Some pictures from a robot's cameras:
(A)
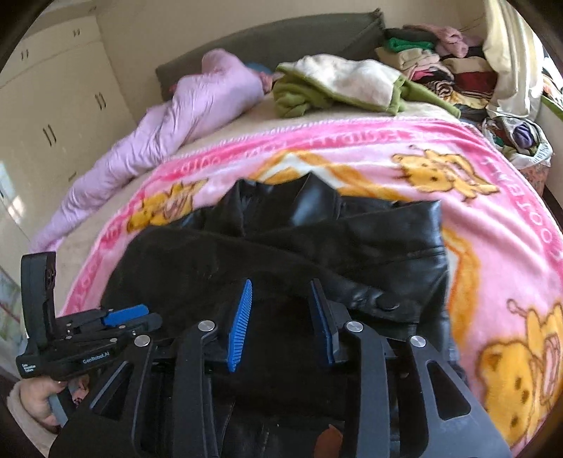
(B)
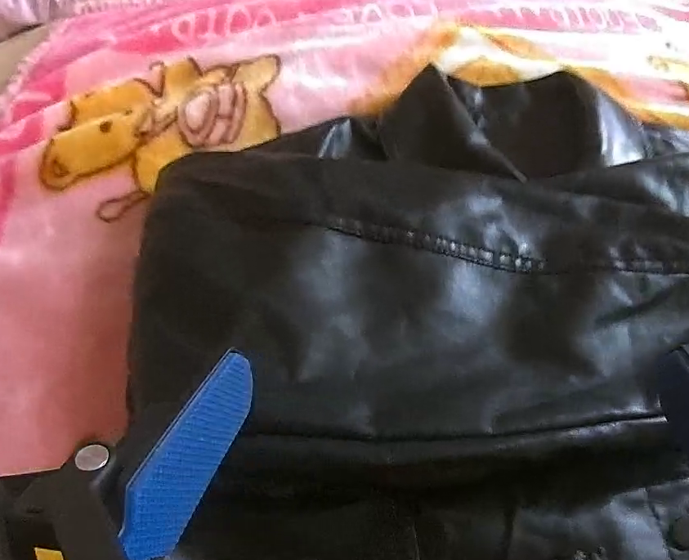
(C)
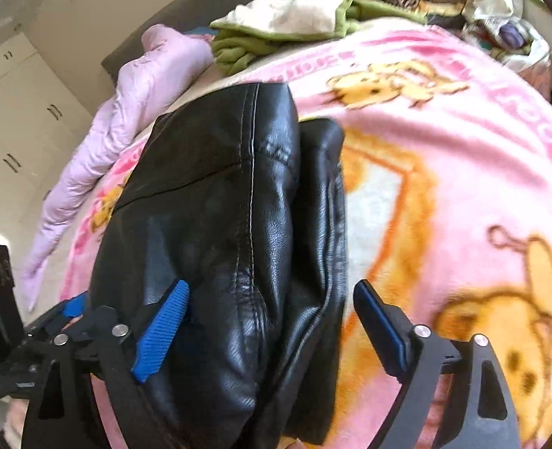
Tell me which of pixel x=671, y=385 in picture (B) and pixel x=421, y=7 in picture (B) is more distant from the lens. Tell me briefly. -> The more distant is pixel x=421, y=7 in picture (B).
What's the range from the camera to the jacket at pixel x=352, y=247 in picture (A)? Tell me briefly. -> Roughly 19.8 cm.
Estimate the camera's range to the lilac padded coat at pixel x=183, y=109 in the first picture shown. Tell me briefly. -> I'd estimate 69.3 cm.
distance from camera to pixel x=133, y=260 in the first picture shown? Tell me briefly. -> Somewhere near 25.7 cm.
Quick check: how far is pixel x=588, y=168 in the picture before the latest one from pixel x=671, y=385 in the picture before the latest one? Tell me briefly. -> 22.9 cm or so.
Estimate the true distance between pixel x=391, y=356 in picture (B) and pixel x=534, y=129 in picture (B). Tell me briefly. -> They're about 20.8 cm apart.
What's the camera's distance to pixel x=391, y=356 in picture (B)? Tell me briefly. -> That's 20.9 cm.
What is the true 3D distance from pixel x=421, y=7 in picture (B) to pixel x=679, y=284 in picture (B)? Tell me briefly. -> It comes to 41.7 cm.
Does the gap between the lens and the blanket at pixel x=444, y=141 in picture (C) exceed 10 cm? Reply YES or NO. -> YES.
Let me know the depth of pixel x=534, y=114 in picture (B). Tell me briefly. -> 33.4 cm.
